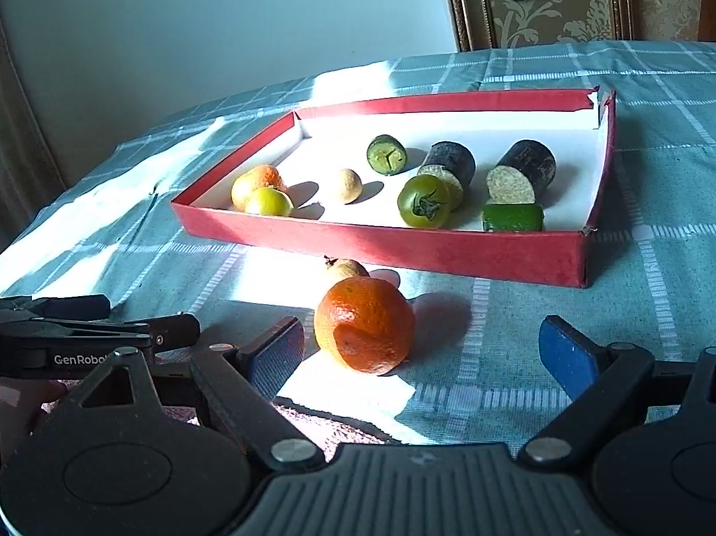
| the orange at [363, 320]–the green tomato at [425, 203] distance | 95 mm |
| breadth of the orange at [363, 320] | 42 mm |
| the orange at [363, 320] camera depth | 169 mm |
